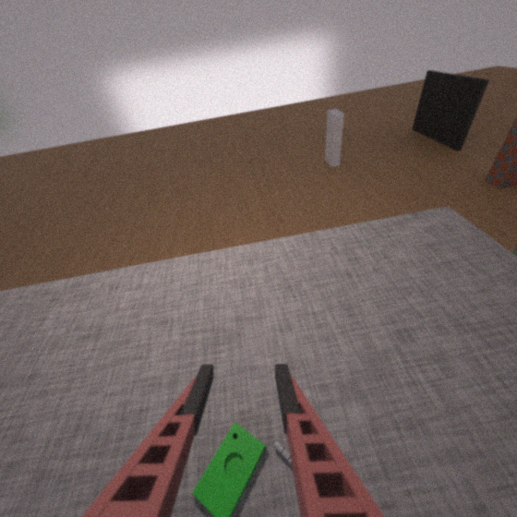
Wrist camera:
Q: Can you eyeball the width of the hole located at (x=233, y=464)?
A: 0.7 in
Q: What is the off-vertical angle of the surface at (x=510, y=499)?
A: 90 deg
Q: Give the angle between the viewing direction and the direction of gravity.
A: 48 deg
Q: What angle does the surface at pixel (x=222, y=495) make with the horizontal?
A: 0 deg
